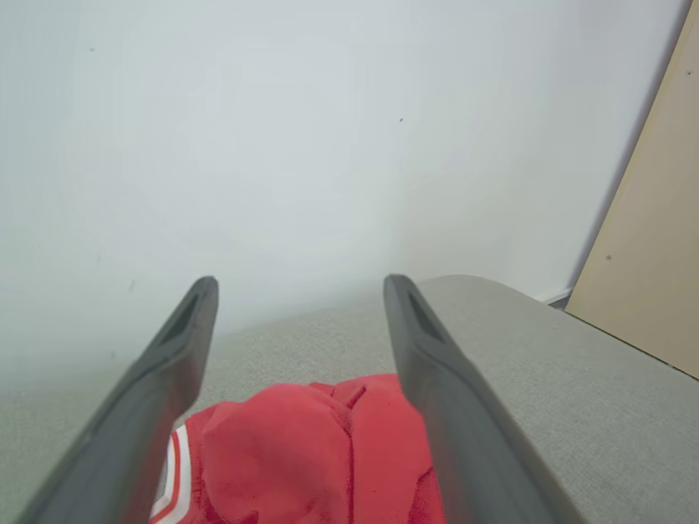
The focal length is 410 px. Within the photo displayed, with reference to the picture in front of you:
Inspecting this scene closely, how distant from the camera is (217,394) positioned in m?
0.292

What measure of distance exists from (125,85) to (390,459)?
405 mm

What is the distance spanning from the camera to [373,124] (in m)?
0.600

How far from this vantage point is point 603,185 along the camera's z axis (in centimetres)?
122.3

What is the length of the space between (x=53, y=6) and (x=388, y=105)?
41.8cm

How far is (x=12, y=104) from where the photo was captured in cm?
31.8

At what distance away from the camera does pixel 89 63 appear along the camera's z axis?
0.347 metres

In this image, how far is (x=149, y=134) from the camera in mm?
404

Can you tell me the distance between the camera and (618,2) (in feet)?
2.884

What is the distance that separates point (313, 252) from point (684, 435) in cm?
46.0

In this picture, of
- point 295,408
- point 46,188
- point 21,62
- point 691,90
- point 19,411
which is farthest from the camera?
point 691,90

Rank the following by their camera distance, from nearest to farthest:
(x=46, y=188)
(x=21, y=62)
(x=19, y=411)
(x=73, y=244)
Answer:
(x=19, y=411), (x=21, y=62), (x=46, y=188), (x=73, y=244)

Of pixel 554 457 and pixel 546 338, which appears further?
pixel 546 338

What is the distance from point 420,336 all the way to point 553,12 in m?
0.869

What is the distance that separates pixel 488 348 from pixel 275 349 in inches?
8.98

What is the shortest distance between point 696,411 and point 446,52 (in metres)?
0.546

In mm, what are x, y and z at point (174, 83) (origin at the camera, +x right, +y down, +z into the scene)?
(-179, -184, 403)

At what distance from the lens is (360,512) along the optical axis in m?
0.131

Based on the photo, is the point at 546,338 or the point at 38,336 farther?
the point at 546,338

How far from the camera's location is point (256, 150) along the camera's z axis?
0.493 m

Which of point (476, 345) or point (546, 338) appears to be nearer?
point (476, 345)

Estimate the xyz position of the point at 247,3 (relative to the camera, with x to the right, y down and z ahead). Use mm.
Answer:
(-107, -272, 423)

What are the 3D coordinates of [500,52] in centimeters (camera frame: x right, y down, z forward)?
(24.6, -34.6, 71.3)
